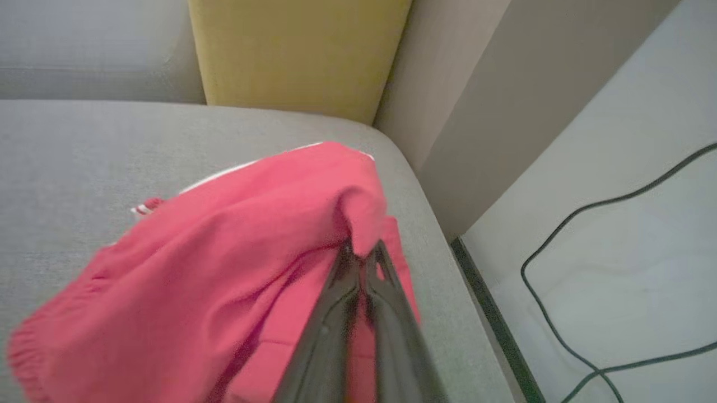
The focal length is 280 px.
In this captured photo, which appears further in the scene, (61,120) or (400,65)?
(400,65)

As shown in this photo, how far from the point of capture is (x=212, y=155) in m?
0.29

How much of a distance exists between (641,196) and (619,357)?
253 mm

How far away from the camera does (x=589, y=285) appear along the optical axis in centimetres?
45.1

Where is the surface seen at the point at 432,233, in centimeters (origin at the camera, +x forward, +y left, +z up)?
(30.8, -8.2, -1.1)

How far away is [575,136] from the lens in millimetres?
441

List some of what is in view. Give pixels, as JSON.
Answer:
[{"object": "black cable", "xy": [550, 238]}, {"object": "garment", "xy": [224, 269]}]

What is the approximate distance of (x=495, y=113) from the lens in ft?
1.25

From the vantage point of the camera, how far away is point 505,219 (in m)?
0.58

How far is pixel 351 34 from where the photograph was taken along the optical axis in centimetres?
39.0

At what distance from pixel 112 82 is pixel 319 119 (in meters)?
0.32

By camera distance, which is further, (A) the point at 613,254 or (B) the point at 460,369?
(A) the point at 613,254

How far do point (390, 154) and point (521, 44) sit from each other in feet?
0.64

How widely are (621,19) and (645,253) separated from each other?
310 millimetres

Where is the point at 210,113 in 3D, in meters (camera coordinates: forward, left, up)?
(0.339, 0.184, 0.137)

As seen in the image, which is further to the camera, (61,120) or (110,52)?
(110,52)

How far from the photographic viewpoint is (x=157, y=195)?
0.793ft

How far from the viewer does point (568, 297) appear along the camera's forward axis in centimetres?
48.2
